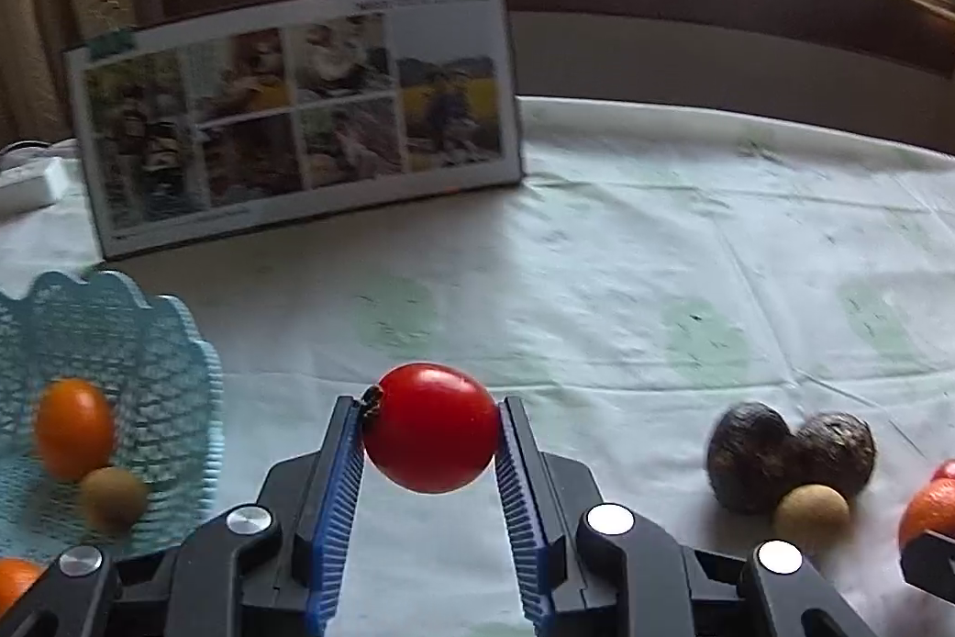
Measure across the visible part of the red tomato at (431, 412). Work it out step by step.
Real span: about 2.8 cm
Endpoints: (431, 363), (431, 492)
Span in the image = 492 - 363 = 129 px
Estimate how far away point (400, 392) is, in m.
0.114
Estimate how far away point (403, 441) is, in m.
0.111
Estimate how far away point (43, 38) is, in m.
0.582
